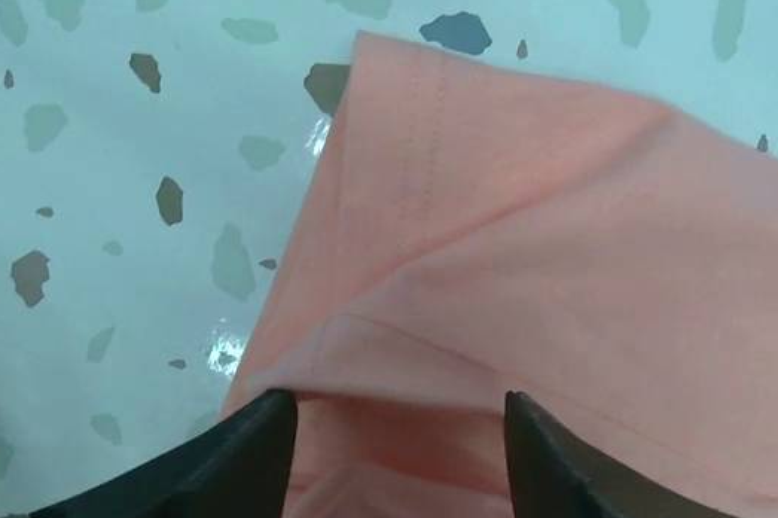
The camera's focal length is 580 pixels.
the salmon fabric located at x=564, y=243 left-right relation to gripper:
Right.
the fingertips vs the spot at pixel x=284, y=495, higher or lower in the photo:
Higher.
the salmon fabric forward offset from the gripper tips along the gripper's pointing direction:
3.9 cm.
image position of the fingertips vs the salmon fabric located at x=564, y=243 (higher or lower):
Lower.
